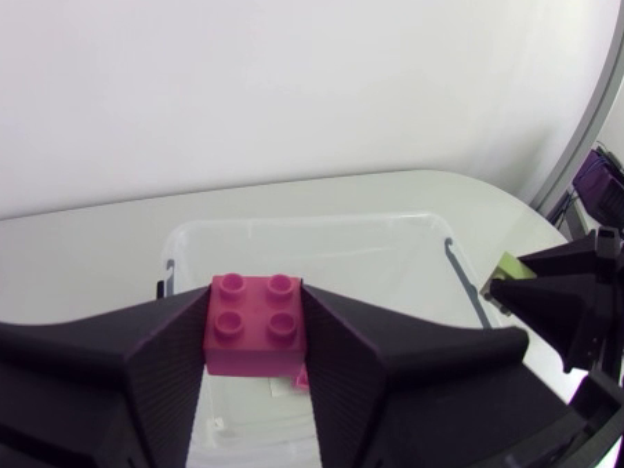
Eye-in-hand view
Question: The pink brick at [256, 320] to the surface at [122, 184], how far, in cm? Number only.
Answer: 47.3

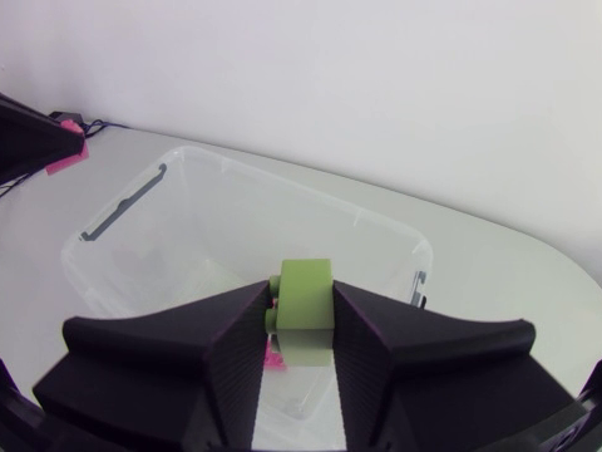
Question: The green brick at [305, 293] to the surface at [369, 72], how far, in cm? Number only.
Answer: 41.0

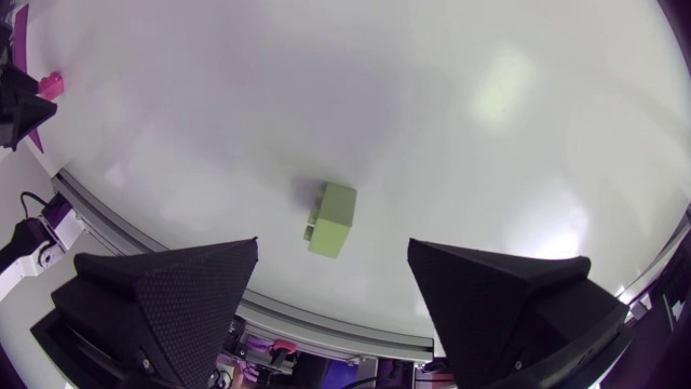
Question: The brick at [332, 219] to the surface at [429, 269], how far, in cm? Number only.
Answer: 5.8

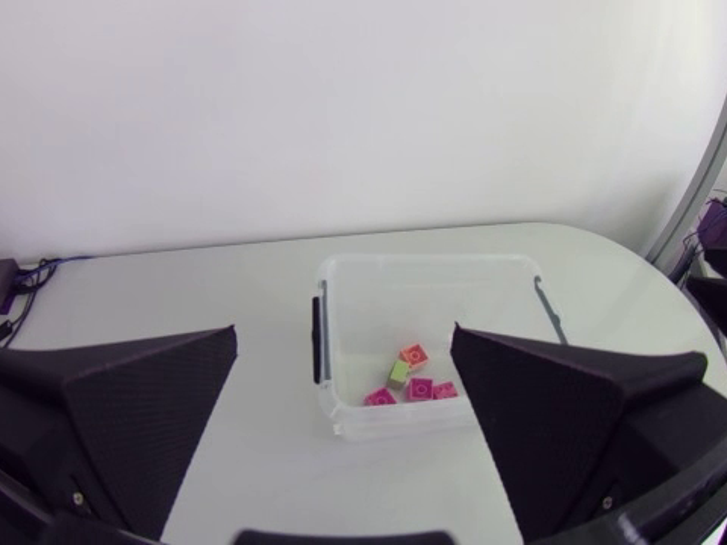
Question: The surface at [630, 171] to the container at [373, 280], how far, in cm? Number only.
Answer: 95.7

